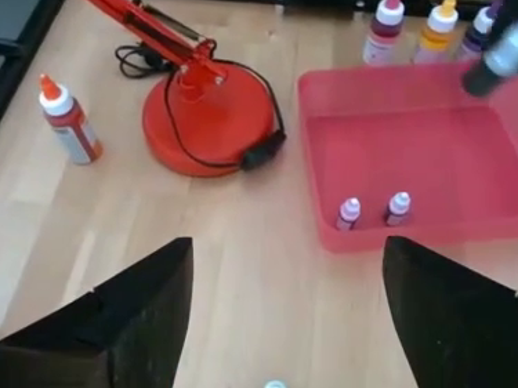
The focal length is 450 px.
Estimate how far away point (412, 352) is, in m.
0.091
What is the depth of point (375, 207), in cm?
46.1
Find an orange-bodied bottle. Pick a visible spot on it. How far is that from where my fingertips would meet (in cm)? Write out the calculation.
Where the fingertips would meet: pixel (294, 258), depth ~ 11.0 cm
Orange-bodied bottle: pixel (65, 118), depth ~ 42.7 cm
Ahead = object depth - fingertip depth = 42.7 - 11.0 = 31.7 cm
Right of the fingertips ~ -19.0 cm
Down from the fingertips ~ -7.8 cm
Total distance = sqrt(ahead**2 + right**2 + down**2) = sqrt(31.7**2 + (-19.0)**2 + (-7.8)**2) = 37.8 cm
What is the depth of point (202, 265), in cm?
43.2
